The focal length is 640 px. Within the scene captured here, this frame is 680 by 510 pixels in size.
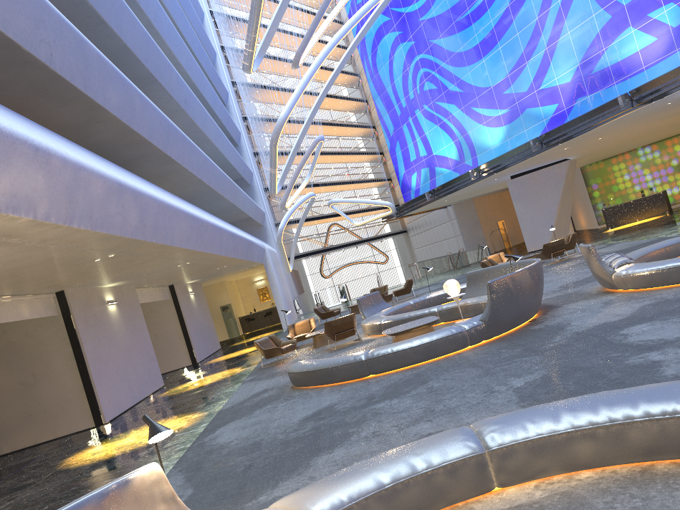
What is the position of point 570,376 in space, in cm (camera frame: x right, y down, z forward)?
(257, 135, 707)

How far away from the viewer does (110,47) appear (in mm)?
16547

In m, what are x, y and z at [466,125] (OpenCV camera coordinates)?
(6.42, -6.58, 32.60)

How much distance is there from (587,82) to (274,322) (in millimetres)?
22323

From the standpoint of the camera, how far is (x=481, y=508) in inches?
172

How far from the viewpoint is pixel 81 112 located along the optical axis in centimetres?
1350

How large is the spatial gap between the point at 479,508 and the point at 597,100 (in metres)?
22.8

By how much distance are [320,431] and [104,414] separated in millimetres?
9396

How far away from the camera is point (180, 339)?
1031 inches

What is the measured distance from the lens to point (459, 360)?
9.88m

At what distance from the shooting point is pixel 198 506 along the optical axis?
20.9ft

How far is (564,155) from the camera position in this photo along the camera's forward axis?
3038cm

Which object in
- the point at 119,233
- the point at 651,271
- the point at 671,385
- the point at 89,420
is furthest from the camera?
the point at 89,420

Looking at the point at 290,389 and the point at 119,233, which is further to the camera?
the point at 290,389

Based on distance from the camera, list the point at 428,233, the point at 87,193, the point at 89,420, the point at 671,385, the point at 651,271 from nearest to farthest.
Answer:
1. the point at 671,385
2. the point at 87,193
3. the point at 651,271
4. the point at 89,420
5. the point at 428,233

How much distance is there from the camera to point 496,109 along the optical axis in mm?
29929

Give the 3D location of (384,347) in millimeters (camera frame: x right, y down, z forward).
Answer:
(753, 1575, 10750)

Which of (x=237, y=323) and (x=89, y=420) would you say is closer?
(x=89, y=420)

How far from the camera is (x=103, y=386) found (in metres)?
15.8

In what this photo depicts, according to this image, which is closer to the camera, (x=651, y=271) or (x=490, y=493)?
(x=490, y=493)

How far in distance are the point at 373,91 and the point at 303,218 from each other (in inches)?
443

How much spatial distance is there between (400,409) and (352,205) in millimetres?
45968

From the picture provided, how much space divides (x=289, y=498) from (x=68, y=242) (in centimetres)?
638
